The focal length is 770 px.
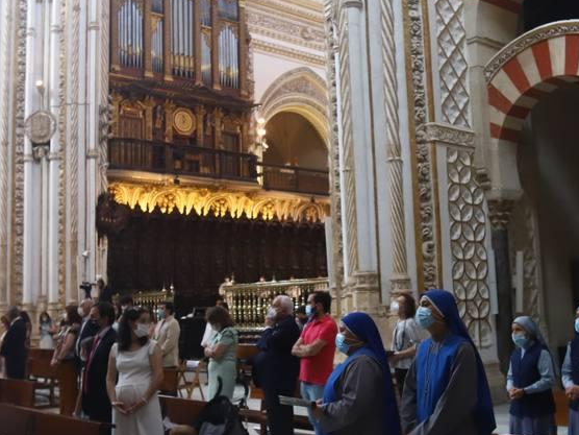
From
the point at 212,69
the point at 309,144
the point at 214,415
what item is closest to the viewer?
the point at 214,415

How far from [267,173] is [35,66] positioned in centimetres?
586

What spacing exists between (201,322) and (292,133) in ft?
32.6

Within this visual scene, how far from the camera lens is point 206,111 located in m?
18.0

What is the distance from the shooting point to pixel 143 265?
16.2 metres

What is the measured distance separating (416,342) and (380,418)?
3104 millimetres

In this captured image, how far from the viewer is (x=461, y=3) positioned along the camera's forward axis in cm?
1012

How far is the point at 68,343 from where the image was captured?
789 centimetres

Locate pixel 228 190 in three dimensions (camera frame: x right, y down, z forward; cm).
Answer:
(-137, -62, 1773)

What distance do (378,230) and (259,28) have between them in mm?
12357

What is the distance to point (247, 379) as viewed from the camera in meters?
10.2

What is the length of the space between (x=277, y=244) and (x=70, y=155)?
524 centimetres

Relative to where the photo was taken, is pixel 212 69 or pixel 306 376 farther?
pixel 212 69

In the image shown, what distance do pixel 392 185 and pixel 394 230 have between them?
1.80 feet

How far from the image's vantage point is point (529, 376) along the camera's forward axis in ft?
16.2

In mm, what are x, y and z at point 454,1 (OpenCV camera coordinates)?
(2203, -2865, 10083)

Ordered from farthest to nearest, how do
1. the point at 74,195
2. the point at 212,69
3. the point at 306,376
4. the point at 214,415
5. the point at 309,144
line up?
1. the point at 309,144
2. the point at 212,69
3. the point at 74,195
4. the point at 306,376
5. the point at 214,415

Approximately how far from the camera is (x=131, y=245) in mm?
16126

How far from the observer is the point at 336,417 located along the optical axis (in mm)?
3433

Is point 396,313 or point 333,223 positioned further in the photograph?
point 333,223

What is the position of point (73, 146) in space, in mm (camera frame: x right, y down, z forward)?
(-4224, -1397, 15425)

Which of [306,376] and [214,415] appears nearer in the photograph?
[214,415]

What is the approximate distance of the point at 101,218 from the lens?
15.4m
